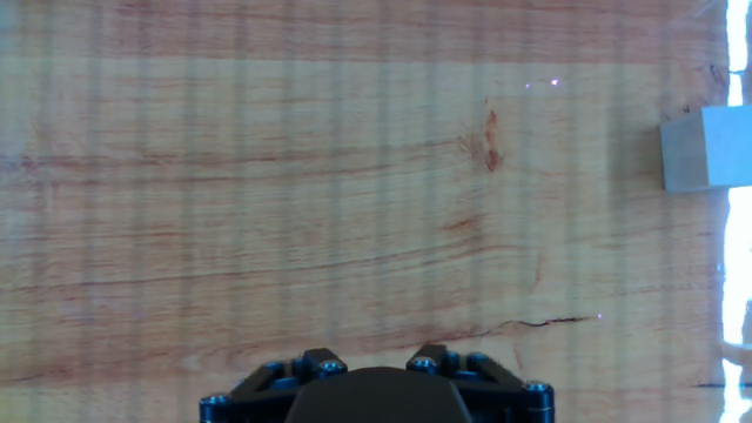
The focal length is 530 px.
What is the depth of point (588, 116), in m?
0.455
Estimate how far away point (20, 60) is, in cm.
44.5
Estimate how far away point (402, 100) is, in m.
0.452
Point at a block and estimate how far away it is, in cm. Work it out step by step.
Position in the image: (706, 139)
Edges: (705, 107), (711, 188)
Size in the image = √((711 − 705)² + (188 − 107)²) = 81 px
True size ≈ 6.0 cm
Depth = focal length × true size / size in the image = 530 × 6.0 / 81 = 39.3 cm
